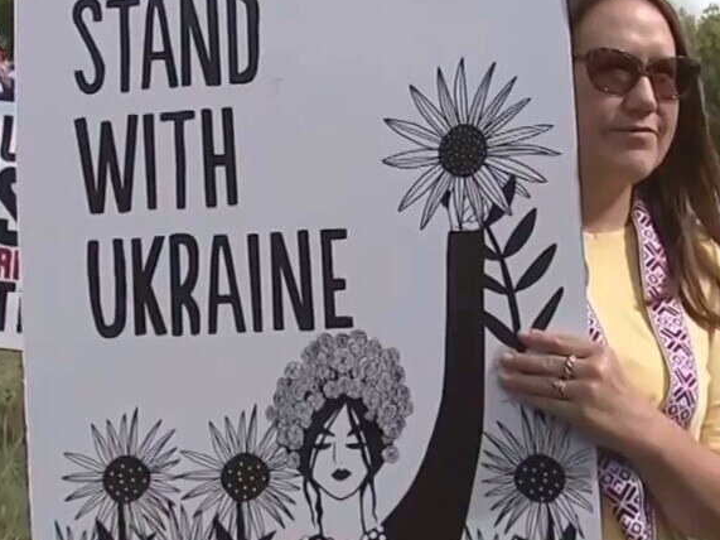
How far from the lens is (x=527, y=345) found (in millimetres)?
1397

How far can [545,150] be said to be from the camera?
1412 mm

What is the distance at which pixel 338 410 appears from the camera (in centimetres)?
146

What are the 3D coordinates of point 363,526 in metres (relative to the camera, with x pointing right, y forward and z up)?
(0.01, 1.46, -0.30)

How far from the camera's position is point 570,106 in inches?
55.3

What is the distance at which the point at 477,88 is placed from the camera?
143cm

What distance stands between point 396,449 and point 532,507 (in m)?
0.17

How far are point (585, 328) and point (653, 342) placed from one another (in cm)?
15

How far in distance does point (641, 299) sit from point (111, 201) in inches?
26.1

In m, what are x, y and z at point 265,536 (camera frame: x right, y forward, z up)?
(-0.11, 1.48, -0.31)

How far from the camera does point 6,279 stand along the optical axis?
16.8ft

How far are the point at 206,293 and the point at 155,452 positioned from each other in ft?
0.65

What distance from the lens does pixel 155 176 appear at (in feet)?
4.99

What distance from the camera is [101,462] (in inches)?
59.8

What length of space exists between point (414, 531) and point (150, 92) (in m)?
0.62

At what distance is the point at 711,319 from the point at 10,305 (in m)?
4.04

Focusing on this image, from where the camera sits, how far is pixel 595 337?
4.73ft

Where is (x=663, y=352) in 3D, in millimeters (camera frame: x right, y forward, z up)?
(378, 1500, -103)
